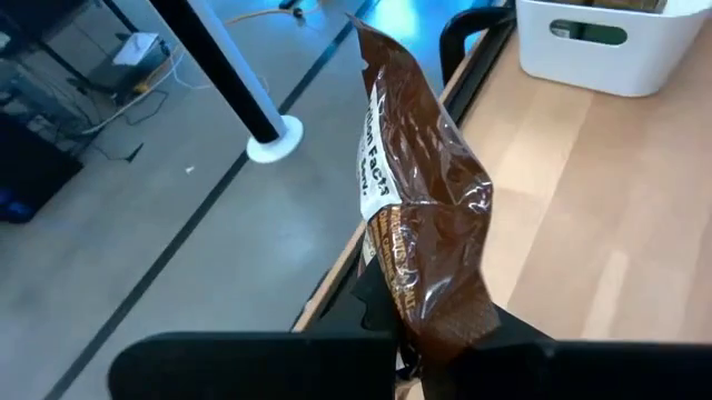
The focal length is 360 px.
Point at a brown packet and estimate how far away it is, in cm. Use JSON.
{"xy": [424, 179], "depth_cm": 7.8}
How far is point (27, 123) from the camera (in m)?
2.213
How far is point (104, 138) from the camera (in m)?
2.303
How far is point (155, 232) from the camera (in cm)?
167.4
